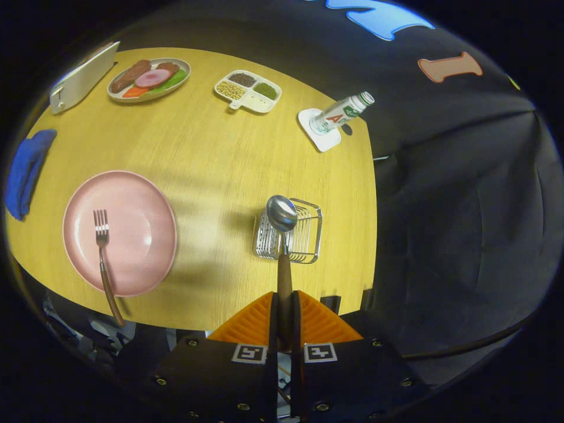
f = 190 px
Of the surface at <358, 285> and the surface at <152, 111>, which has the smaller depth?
That would be the surface at <152, 111>.
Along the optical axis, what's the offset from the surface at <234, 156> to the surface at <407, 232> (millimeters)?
Roughly 384 mm farther from the camera.
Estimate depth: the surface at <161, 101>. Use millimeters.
I'd estimate 297 mm.
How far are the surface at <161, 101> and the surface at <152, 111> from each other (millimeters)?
43 mm
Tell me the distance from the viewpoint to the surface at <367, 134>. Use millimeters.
It's 705 mm away.
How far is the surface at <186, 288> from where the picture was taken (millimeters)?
270 mm.
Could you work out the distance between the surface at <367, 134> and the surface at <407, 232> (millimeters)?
Roughly 538 mm in a straight line.
